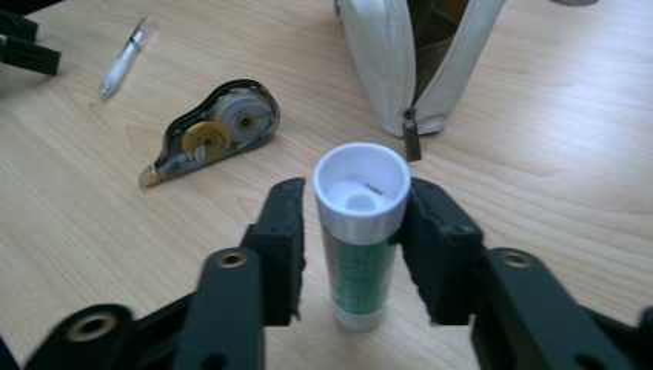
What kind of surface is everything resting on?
Everything is resting on a light, wood-grained tabletop.
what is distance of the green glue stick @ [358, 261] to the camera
0.092 meters
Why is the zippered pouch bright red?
It isn't red; it's whitish.
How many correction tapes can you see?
There is one correction tape.
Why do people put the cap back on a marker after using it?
Putting the cap back on keeps the ink from drying out.
